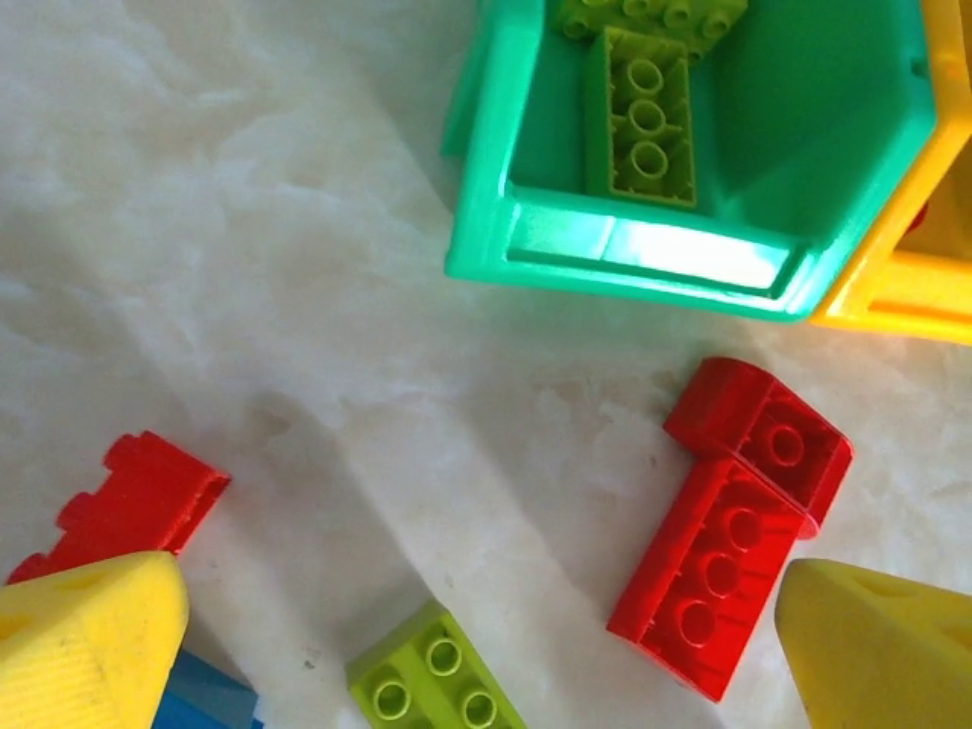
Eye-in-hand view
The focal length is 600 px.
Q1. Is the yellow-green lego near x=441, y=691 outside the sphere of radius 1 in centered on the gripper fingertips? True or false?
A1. true

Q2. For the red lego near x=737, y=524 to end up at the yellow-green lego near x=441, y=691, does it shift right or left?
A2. left

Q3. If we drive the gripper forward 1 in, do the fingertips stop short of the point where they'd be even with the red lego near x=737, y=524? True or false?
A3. true

